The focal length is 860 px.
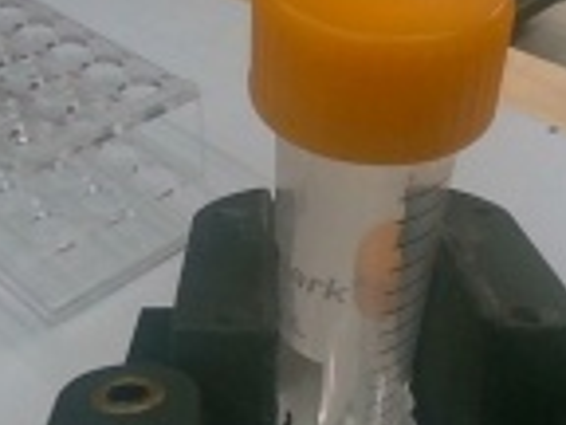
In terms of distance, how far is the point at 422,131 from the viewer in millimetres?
68

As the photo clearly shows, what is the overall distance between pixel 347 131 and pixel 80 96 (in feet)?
0.89

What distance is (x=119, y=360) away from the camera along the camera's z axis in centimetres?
31.2

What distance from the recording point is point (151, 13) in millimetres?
539

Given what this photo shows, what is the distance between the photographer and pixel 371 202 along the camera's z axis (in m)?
0.07

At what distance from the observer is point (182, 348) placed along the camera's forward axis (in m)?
0.08

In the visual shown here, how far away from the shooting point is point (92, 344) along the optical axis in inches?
12.52

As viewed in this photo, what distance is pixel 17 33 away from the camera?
14.29 inches

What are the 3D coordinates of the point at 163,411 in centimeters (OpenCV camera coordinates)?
(-1.0, 1.6, 7.0)

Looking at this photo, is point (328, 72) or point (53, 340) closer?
point (328, 72)

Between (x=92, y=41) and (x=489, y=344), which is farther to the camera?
(x=92, y=41)

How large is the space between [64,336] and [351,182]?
0.879ft

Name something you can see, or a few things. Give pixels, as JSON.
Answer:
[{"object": "clear tube", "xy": [363, 293]}]

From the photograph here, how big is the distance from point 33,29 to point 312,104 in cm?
32.9

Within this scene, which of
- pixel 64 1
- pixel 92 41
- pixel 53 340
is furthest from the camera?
pixel 64 1

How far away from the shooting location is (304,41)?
65 millimetres

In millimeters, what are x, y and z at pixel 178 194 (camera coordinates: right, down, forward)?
(-46, -7, 380)

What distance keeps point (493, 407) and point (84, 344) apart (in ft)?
0.85
